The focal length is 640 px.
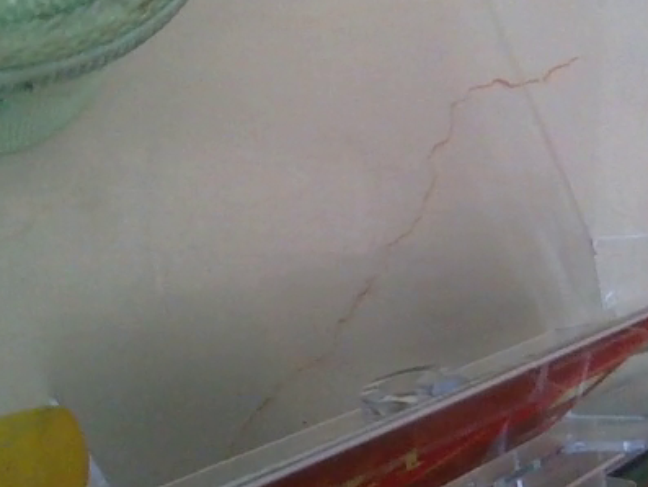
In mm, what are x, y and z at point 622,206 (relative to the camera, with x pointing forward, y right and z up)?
(260, 126, 15)

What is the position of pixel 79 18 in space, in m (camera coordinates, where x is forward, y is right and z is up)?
(0.080, -0.030, 0.027)

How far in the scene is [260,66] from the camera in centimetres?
18.6

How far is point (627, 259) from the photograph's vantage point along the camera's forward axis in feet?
0.851

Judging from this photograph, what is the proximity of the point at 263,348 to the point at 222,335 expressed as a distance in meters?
0.013

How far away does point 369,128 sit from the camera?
20.3 cm

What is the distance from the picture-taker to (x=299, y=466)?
69 millimetres

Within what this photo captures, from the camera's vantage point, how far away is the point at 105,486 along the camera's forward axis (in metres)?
0.161

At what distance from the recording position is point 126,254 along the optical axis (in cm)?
16.9

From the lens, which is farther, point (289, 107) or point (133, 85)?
point (289, 107)

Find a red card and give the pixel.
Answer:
(425, 461)

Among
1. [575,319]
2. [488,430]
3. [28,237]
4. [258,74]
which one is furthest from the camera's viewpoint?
[575,319]

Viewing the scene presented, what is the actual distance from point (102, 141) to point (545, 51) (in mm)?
169

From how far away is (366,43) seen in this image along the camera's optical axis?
20.4cm

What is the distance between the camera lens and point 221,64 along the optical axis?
181mm

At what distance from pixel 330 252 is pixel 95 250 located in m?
0.066

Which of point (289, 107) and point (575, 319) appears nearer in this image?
point (289, 107)

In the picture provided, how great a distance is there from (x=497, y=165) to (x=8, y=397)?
0.164 meters
